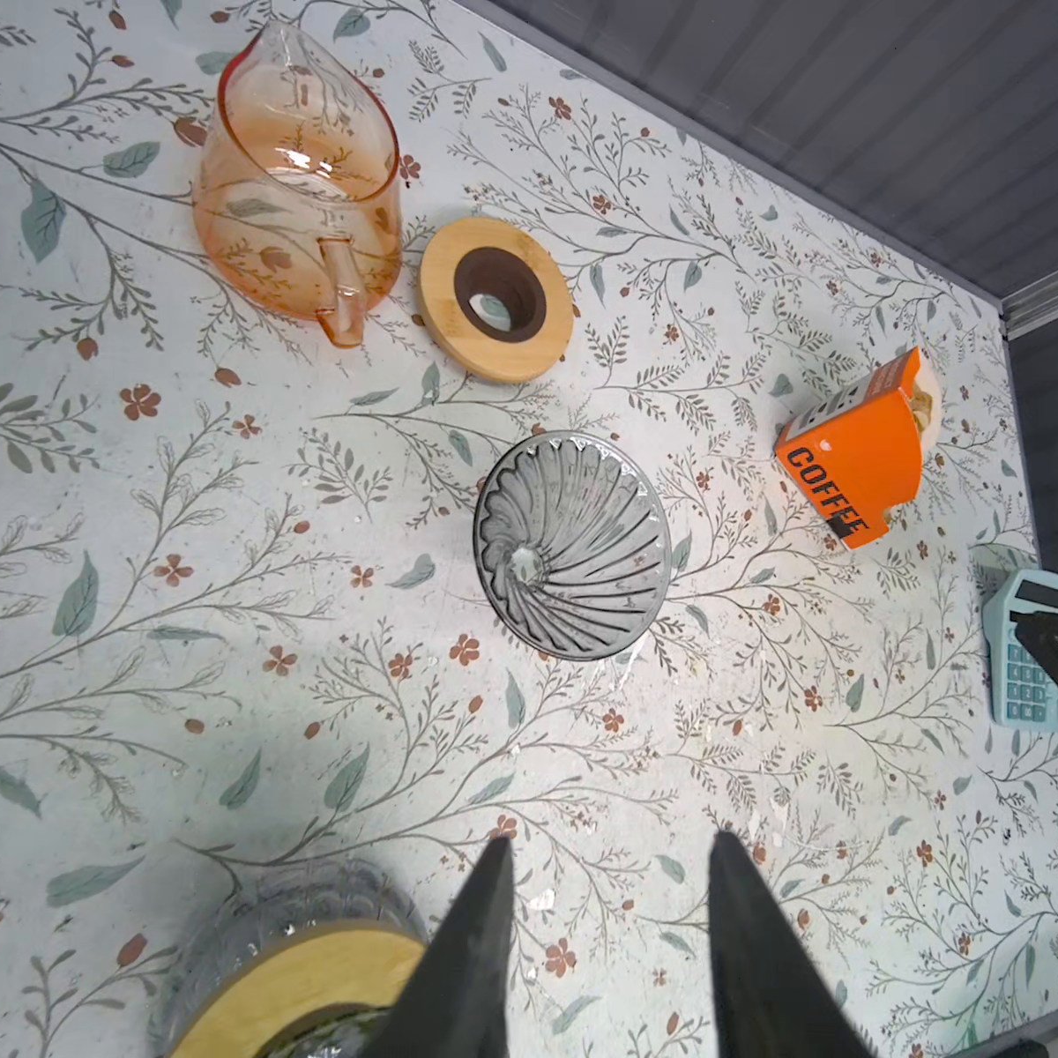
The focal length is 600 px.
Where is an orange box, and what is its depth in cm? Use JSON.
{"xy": [853, 446], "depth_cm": 45.3}
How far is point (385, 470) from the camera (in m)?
0.342
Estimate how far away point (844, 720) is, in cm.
47.8
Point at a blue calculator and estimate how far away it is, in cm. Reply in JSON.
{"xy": [1029, 703], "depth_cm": 58.3}
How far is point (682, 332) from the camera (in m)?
0.478
